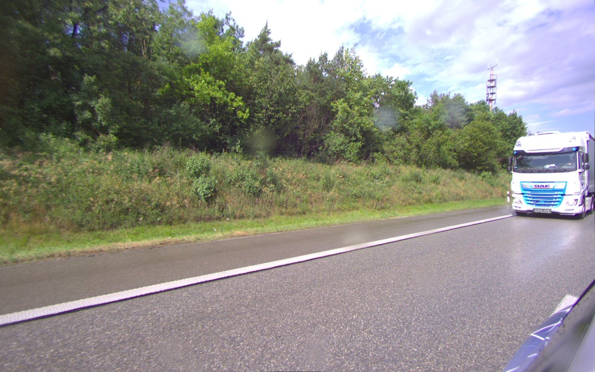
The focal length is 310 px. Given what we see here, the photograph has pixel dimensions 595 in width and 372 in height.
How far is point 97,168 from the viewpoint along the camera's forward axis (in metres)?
10.7

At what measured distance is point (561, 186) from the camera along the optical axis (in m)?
13.5

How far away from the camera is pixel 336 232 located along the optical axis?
375 inches

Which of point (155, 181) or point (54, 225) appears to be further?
point (155, 181)

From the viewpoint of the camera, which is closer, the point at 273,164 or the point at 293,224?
the point at 293,224

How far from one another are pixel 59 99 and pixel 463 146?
1467 inches

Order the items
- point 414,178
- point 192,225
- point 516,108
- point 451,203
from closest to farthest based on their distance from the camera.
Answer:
point 192,225, point 451,203, point 414,178, point 516,108

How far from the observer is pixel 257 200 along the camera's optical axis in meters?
13.6

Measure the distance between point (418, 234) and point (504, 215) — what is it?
26.6 feet

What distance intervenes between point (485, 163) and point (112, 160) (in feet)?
136

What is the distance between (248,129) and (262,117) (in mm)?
1175

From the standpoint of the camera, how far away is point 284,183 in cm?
1544

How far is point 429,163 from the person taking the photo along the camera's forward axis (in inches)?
1374

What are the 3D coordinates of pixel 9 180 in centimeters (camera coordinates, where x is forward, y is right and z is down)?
(872, -804, -5)

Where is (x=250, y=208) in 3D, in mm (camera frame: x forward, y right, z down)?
(12788, -1791, 1038)

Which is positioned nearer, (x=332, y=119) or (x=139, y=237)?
(x=139, y=237)

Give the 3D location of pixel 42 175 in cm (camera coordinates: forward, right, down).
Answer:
(922, -751, -18)

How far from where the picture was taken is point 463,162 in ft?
124

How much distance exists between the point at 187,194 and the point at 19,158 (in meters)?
5.09

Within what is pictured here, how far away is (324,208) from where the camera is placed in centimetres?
1542

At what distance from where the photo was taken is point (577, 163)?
1334cm

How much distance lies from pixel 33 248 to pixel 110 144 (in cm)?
700

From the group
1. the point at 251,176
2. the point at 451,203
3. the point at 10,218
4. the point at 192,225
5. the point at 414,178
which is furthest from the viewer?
the point at 414,178
